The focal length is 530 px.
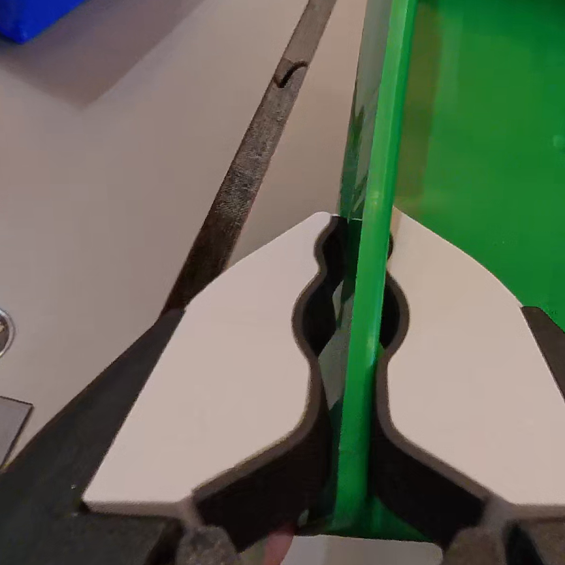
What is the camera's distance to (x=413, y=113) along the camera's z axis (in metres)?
0.202

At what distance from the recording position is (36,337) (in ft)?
0.945

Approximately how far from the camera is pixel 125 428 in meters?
0.078

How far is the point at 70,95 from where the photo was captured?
0.368m

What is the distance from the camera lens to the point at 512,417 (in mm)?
71

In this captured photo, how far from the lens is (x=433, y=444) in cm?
6.9

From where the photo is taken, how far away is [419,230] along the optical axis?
0.370ft

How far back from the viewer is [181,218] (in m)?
0.349
